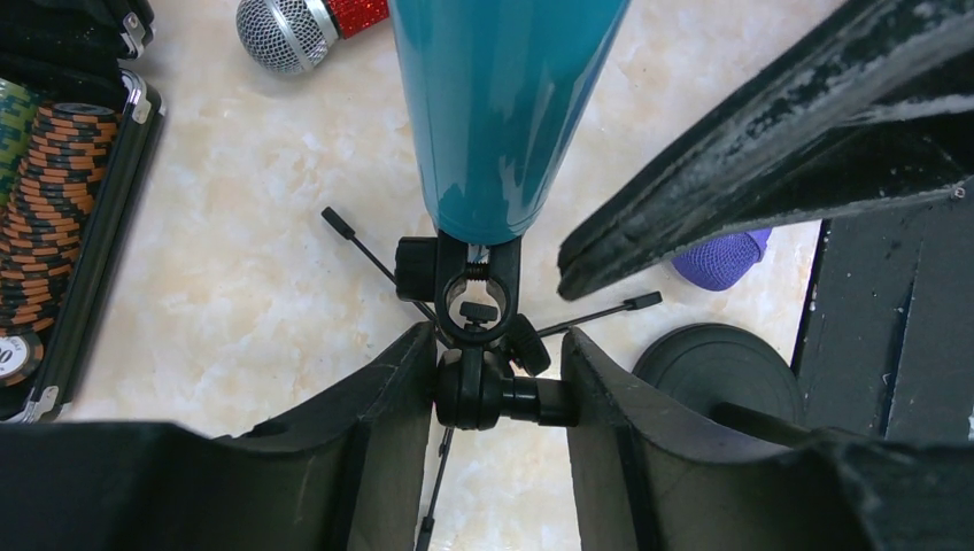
[request] How far to the left or right of where the gripper is pointing is the red microphone @ column 288, row 29?
A: left: 12 centimeters
B: right: 12 centimeters
[reply] A
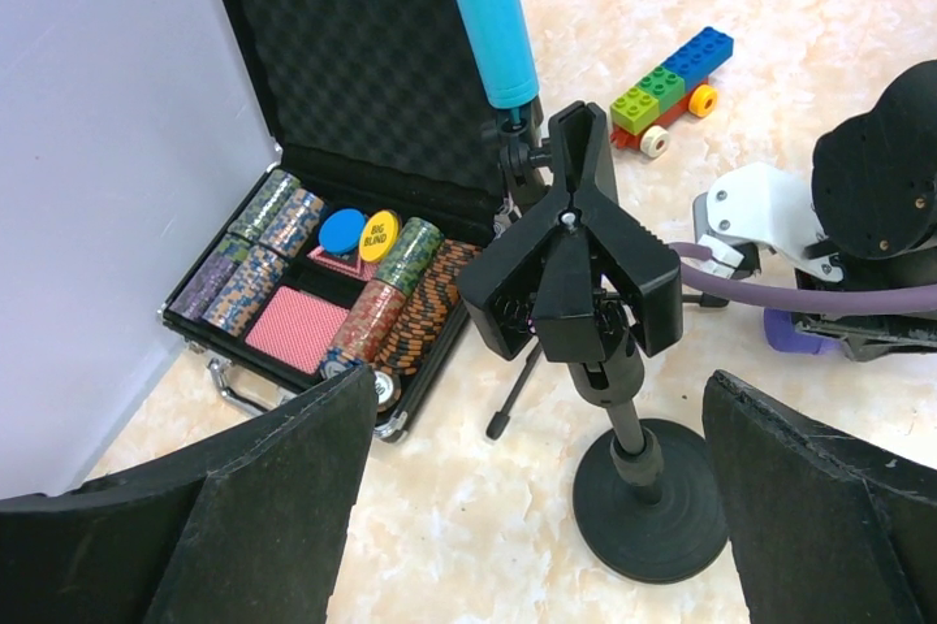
[request] How far to the left or right of where the gripper is pointing is the black forked clip @ column 575, row 241 (centimetres)? A rough figure will do.
[reply] Right: 1 centimeter.
